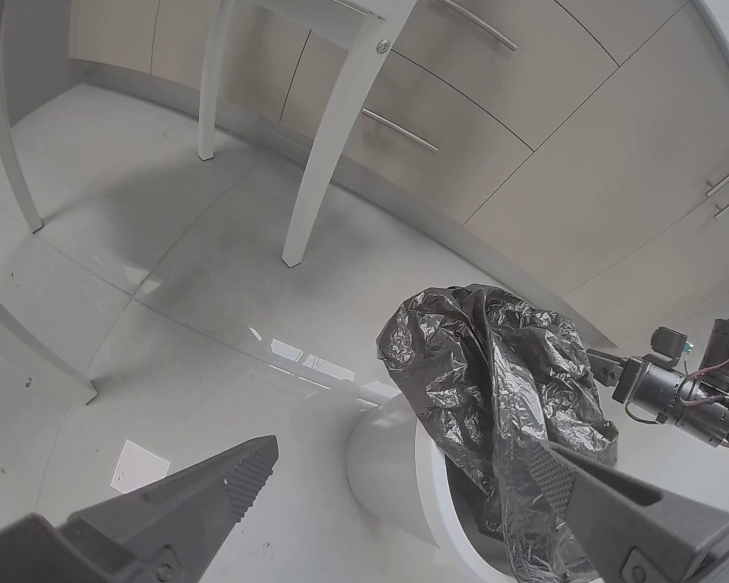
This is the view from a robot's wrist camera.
Query: Which is farther from the spot the photo was taken from, the spot at 329,393 or the spot at 304,296?
Result: the spot at 304,296
Query: From the camera's point of view, which is nearer: the spot at 176,341 or the spot at 443,282?
Result: the spot at 176,341
Query: Tell me whether the spot at 433,236 is closer to the camera than the spot at 314,167.
Result: no
